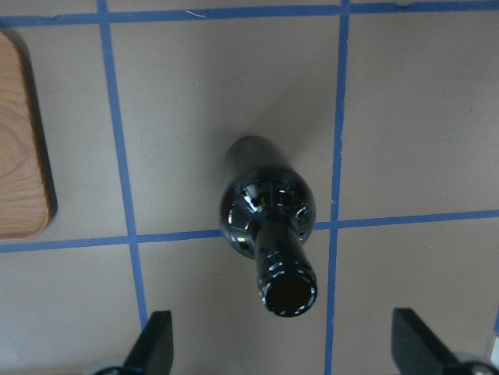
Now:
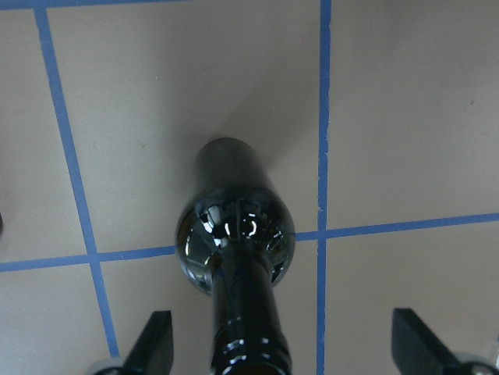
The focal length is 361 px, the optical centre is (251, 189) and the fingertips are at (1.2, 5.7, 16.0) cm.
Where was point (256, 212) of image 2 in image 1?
[286, 189]
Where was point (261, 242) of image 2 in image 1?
[291, 209]
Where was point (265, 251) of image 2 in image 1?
[294, 218]
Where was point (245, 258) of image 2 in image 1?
[278, 221]
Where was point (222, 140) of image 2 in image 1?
[250, 137]
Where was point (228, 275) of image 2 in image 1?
[266, 228]
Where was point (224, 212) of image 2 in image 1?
[259, 188]
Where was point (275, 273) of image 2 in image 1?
[298, 240]
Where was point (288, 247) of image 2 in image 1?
[309, 222]
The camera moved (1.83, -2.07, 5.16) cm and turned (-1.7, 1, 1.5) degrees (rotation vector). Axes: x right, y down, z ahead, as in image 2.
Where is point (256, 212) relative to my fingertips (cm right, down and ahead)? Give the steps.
Same point in image 1: (286, 189)
Lens distortion: small
With the camera's turn undone = (286, 189) rotated by (1.7, -1, -1.5) degrees = (280, 177)
Disparity in y = 177 - 212 = -35 px
Pixels from centre = 177 - 189 = -12 px
Depth = (focal length · move down - pixels from centre · move ahead) / disparity = (361 · (-2.07) - (-12) · 5.16) / (-35) = (-747.27 - (-61.92)) / (-35) = -685.35 / (-35) = 19.6 cm
Right of the camera = (x - centre x) · depth / focal length = (256 - 251) · 19.6 / 361 = 0.3 cm
Down from the camera = (y - centre y) · depth / focal length = (212 - 189) · 19.6 / 361 = 1.2 cm
From the fingertips = (right, down, depth) - fingertips = (0.3, 1.2, 19.6) - (1.2, 5.7, 16.0) = (-0.9, -4.5, 3.6) cm
Is that point where the fingertips would close? no
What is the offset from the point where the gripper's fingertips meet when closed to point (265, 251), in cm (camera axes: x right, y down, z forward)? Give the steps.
Same point in image 1: (294, 218)
Lens distortion: small
With the camera's turn undone = (294, 218) rotated by (1.7, -1, -1.5) degrees = (288, 206)
Disparity in y = 206 - 251 = -45 px
Pixels from centre = 206 - 189 = 17 px
Depth = (focal length · move down - pixels from centre · move ahead) / disparity = (361 · (-2.07) - 17 · 5.16) / (-45) = (-747.27 - 87.72) / (-45) = -834.99 / (-45) = 18.6 cm
Right of the camera = (x - centre x) · depth / focal length = (265 - 251) · 18.6 / 361 = 0.7 cm
Down from the camera = (y - centre y) · depth / focal length = (251 - 189) · 18.6 / 361 = 3.2 cm
From the fingertips = (right, down, depth) - fingertips = (0.7, 3.2, 18.6) - (1.2, 5.7, 16.0) = (-0.5, -2.5, 2.6) cm
Is that point where the fingertips would close? no
